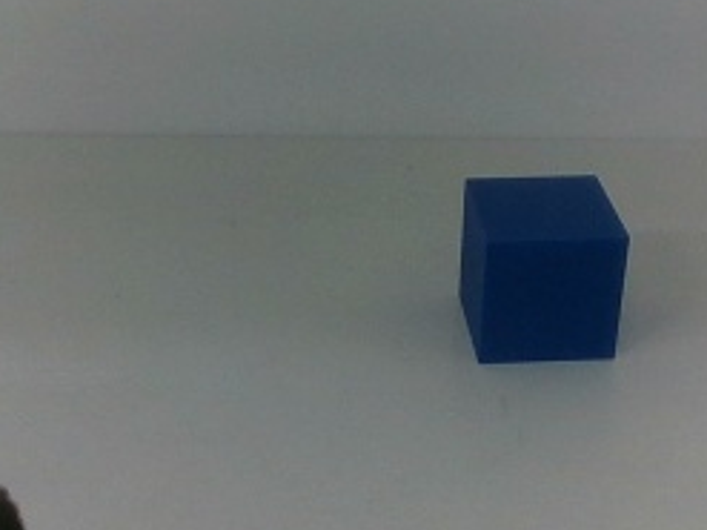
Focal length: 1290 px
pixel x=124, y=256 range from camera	53.7 cm.
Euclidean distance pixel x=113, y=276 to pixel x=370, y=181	14.2 cm.
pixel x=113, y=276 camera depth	52.3 cm.
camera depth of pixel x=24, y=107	64.9 cm.
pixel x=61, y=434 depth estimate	42.8 cm.
